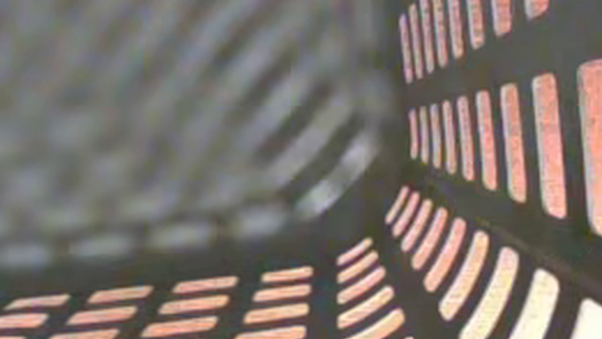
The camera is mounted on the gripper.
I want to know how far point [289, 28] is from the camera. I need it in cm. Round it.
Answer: It's about 32 centimeters away.
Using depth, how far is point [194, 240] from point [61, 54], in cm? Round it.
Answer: Around 10 centimeters, point to point.
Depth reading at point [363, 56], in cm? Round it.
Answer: Around 32 centimeters.
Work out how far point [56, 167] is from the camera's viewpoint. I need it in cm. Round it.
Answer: That's 33 centimeters.
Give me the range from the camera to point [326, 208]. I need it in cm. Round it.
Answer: It's about 32 centimeters away.
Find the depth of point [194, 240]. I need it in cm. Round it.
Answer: The camera is 33 centimeters from point [194, 240].
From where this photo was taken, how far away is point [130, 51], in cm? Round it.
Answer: Its depth is about 32 centimeters.
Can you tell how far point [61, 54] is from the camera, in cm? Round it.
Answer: I'd estimate 33 centimeters.
